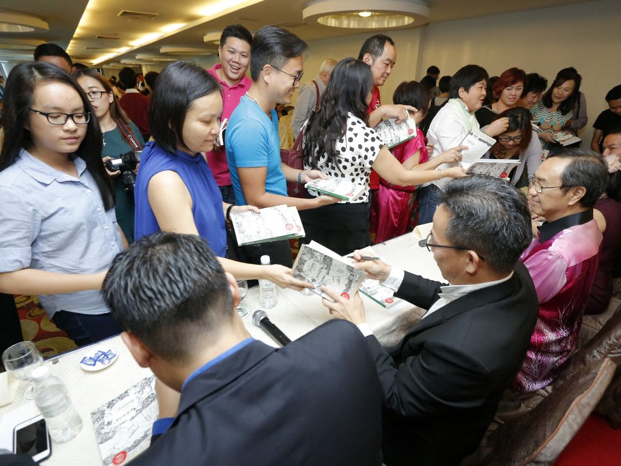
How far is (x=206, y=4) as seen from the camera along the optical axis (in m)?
7.02

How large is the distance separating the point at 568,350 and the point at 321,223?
4.57 feet

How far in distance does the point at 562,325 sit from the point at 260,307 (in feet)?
4.20

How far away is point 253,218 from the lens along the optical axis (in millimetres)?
1533

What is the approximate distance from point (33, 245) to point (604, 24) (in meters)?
6.69

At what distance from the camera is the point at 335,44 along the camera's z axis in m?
10.1

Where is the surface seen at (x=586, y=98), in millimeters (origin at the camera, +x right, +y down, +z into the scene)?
(4082, -1996, 4958)

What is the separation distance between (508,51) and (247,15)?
497cm

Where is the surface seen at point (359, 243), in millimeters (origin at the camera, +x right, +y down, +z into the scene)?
(315, 66, 2164)

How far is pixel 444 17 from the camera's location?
6215 millimetres

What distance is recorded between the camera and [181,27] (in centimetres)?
951

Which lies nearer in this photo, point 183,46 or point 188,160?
point 188,160

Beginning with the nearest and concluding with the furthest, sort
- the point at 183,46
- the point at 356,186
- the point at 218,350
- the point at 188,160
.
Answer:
the point at 218,350
the point at 188,160
the point at 356,186
the point at 183,46

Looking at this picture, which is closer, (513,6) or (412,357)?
(412,357)

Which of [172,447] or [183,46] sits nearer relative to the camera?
[172,447]

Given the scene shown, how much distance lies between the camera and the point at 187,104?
3.80 feet

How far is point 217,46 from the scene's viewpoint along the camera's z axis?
41.0ft

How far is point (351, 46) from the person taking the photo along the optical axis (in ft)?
31.0

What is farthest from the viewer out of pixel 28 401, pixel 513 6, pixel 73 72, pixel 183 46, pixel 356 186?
pixel 183 46

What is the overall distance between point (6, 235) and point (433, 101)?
4.98m

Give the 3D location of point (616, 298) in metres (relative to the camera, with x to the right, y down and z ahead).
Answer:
(1.96, 0.42, 2.14)

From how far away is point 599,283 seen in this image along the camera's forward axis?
189cm

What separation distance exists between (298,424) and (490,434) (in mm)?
1098
